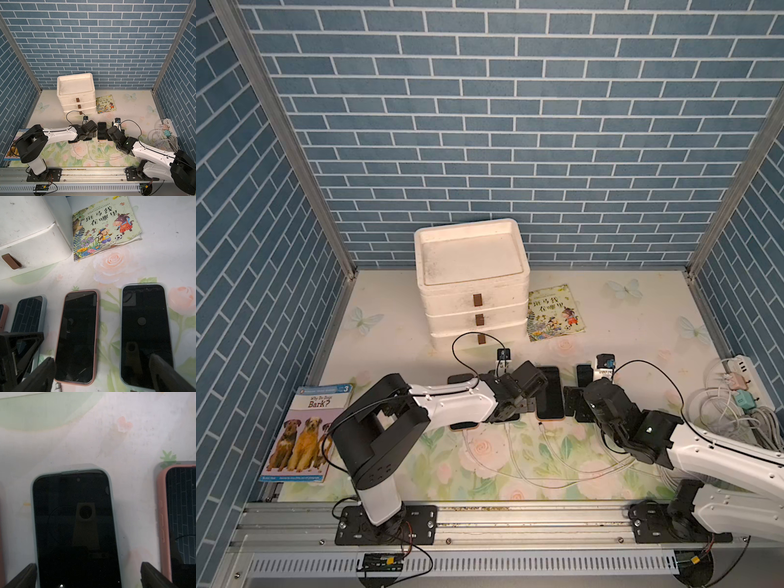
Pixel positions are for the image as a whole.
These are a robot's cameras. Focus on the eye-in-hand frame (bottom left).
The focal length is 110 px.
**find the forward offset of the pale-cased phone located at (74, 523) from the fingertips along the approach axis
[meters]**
around 0.022 m

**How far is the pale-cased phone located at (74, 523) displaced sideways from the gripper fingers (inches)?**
0.5 in to the left

